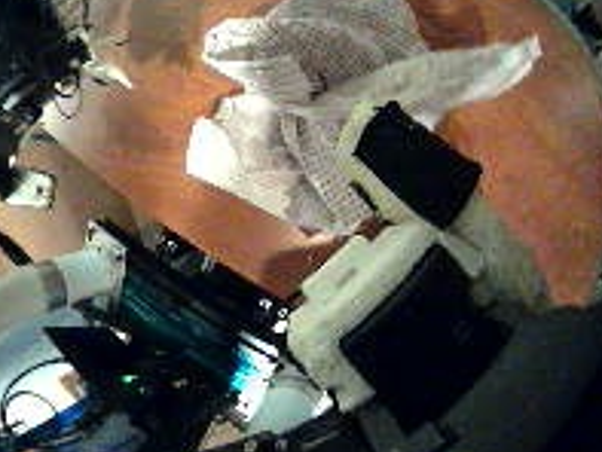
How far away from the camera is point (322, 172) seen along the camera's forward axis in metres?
0.240

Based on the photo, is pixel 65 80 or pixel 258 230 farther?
pixel 258 230

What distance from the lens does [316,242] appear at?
280mm

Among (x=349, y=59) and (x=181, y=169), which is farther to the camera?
(x=181, y=169)

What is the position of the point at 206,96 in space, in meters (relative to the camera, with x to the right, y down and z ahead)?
(-0.119, -0.172, 0.255)

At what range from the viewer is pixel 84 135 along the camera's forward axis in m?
0.287

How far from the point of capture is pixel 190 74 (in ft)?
0.819

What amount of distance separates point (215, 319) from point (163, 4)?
0.573 metres

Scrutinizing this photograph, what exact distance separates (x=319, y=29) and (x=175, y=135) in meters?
0.233

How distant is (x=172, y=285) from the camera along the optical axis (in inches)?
14.89

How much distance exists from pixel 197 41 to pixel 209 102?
108 mm

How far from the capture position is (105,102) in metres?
0.269

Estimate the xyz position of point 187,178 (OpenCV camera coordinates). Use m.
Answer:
(-0.150, -0.061, 0.280)

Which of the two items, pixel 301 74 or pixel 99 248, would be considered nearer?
pixel 301 74

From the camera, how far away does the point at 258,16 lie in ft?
0.743

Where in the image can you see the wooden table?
[551,145]

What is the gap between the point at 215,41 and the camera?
0.496 ft

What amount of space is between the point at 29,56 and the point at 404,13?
0.327 meters
